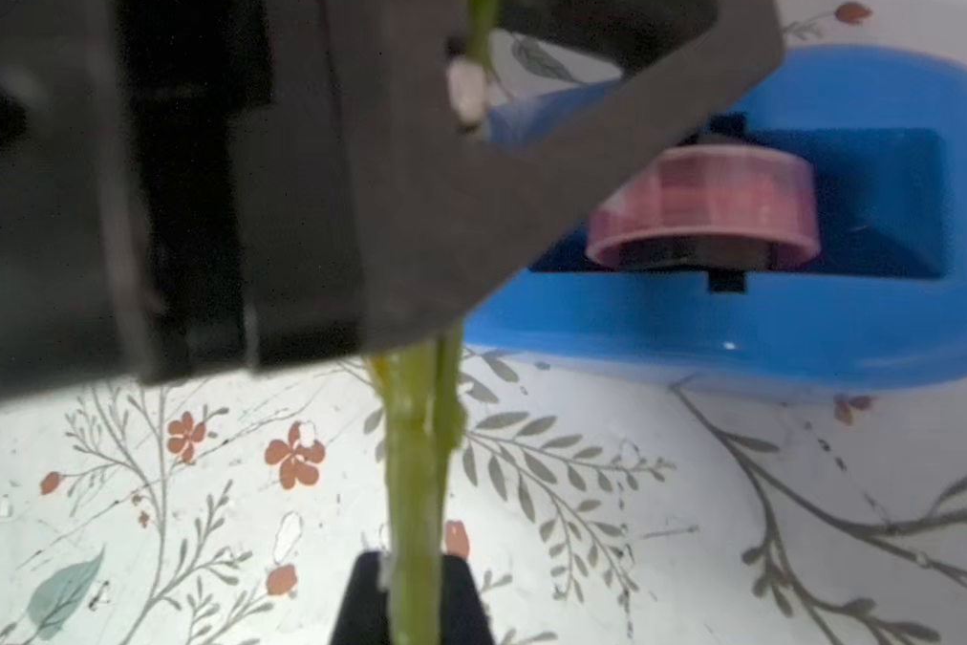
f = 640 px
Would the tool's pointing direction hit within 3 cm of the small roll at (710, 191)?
no
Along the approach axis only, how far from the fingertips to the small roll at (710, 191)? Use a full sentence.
Projected onto the approach axis, the distance from the fingertips to the small roll at (710, 191) comes to 1.2 in.
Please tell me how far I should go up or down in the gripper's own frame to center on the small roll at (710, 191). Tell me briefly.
It's 1.9 in up.
